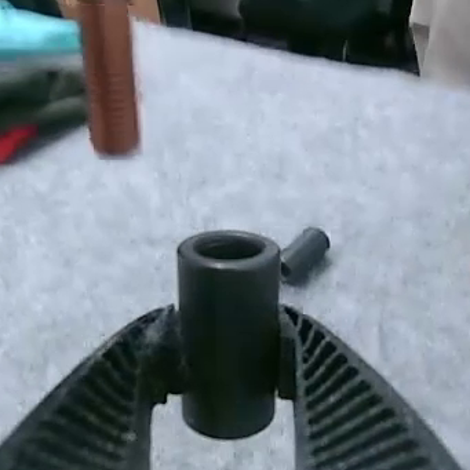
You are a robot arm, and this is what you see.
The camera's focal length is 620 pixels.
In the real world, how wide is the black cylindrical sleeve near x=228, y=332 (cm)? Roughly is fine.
2cm.

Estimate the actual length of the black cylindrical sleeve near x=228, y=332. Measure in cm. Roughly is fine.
4cm.

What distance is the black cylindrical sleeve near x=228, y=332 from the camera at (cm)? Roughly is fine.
11cm.

